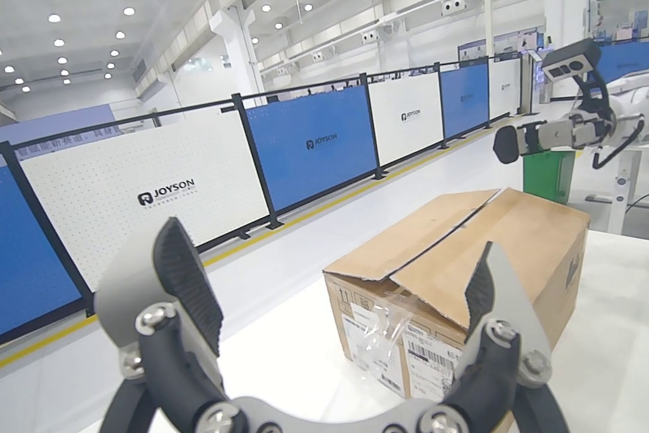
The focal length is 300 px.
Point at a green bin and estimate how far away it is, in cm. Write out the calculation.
Location: (547, 171)
Edges: (523, 169), (571, 177)
Apparent span = sqrt((571 - 523)**2 + (177 - 169)**2) = 49 px
Actual span ~ 30.3 cm
Distance = focal length * actual span / apparent span = 300 * 30.3 / 49 = 185.5 cm
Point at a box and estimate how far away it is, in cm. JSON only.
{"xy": [413, 272], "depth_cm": 32.0}
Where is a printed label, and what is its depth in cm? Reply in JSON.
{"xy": [433, 361], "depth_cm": 30.9}
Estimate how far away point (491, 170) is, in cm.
298.2
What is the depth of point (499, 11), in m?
5.22
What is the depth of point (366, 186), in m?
3.28
